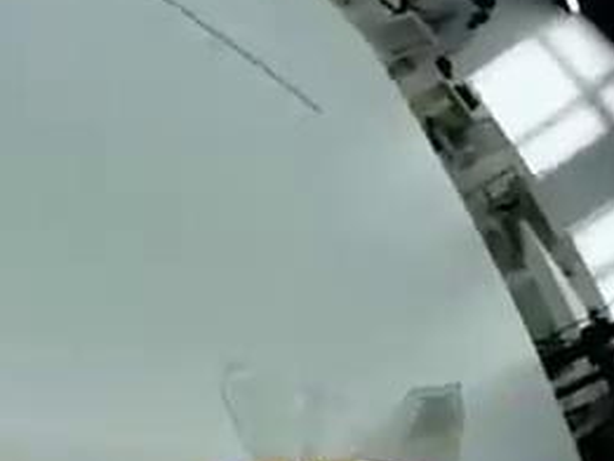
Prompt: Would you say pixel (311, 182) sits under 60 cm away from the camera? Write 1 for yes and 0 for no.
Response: 1

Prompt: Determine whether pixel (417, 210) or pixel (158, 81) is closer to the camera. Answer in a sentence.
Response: Measured from the camera, the closer of pixel (417, 210) and pixel (158, 81) is pixel (158, 81).

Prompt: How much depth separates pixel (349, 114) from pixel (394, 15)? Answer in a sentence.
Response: Pixel (394, 15) is more remote from the camera than pixel (349, 114) by 205.4 cm.

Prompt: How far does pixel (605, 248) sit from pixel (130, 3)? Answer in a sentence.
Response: Pixel (130, 3) and pixel (605, 248) are 476.8 cm apart.

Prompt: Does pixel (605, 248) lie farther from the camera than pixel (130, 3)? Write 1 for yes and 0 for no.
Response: 1

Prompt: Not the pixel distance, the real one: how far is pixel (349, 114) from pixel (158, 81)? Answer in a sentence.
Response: Pixel (349, 114) and pixel (158, 81) sit about 30.1 cm from each other.

